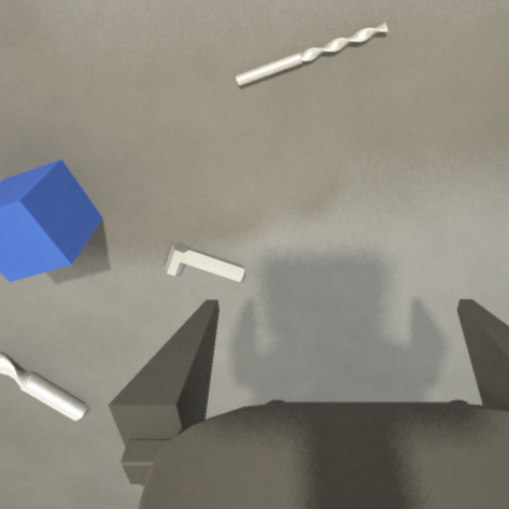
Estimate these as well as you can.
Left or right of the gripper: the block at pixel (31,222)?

left

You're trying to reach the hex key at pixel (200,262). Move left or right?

left

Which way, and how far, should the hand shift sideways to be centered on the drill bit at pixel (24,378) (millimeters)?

left 187 millimeters

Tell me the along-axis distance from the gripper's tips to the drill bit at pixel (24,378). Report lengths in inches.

around 3.0 inches

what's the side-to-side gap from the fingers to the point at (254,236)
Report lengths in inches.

left 1.4 inches

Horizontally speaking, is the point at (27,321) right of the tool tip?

nope

